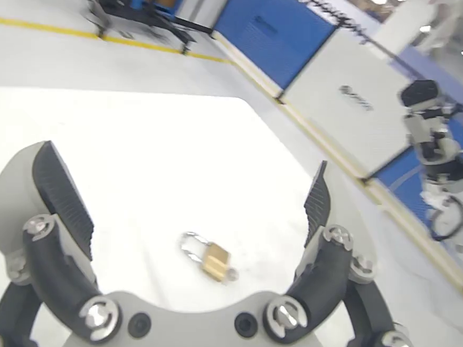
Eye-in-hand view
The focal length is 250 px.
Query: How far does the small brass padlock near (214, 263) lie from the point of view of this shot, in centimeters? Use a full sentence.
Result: The small brass padlock near (214, 263) has a depth from the camera of 35 cm.
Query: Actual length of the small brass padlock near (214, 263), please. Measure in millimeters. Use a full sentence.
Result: The longest side of the small brass padlock near (214, 263) is approximately 102 mm.
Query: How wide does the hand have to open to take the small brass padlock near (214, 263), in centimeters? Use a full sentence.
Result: The small brass padlock near (214, 263) measures 4 cm across.
